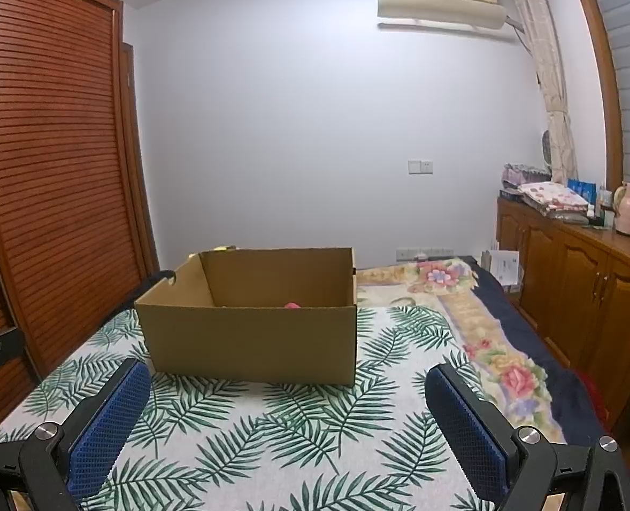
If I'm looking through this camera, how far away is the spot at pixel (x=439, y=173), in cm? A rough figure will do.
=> 210cm.
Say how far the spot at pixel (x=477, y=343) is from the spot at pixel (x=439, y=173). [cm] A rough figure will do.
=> 149cm.
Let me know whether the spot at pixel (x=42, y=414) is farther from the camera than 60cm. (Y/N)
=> N.
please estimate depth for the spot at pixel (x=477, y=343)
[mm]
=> 914mm.
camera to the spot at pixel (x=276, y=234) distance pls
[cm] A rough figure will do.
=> 232cm.
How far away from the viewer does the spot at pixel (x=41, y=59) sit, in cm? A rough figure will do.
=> 64cm.
